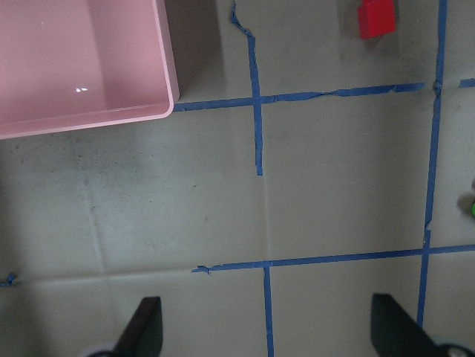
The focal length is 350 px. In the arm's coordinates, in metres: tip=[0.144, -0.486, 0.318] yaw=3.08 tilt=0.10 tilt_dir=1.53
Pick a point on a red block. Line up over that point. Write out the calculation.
Red block: pixel (376, 14)
Going straight down, the gripper lands at: (247, 171)
Error right in the picture ≈ 0.152 m
Error up in the picture ≈ 0.189 m
Picture right, in the arm's axes = (cos(yaw), sin(yaw)) = (cos(3.08), sin(3.08)) = (-0.998, 0.062)
Picture up, in the arm's axes = (-sin(yaw), cos(yaw)) = (-0.062, -0.998)
Move = error right * picture right + error up * picture up = 0.152 * (-0.998, 0.062) + 0.189 * (-0.062, -0.998) = (-0.163, -0.179) m
New position = tip + move = (0.144, -0.486) + (-0.163, -0.179) = (-0.019, -0.665) m
Distance to move = sqrt((-0.163)^2 + (-0.179)^2) = 0.242 m
Lined up already (within 0.02 m)? 0.242 >= 0.02, so no
